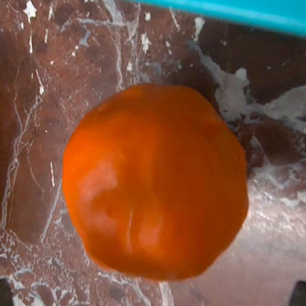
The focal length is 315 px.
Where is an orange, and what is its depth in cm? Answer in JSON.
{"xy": [154, 181], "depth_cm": 9.9}
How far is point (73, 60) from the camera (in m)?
0.186
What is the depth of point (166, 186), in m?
0.099
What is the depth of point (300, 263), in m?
0.146
